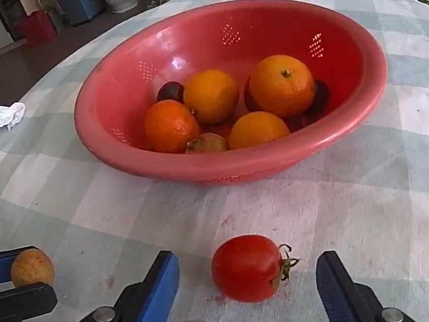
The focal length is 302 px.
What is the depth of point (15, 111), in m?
0.277
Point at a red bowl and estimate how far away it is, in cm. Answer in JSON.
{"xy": [358, 116], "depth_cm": 12.3}
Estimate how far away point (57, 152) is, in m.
0.232
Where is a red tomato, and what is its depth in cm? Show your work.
Pixel: (247, 267)
Edge pixels: (214, 255), (284, 281)
Size in pixels = sqrt((284 - 214)**2 + (281 - 255)**2) = 75 px
Real size ~ 3.3 cm
Distance = focal length * real size / size in pixels = 302 * 3.3 / 75 = 13.3 cm
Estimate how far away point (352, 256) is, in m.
0.143
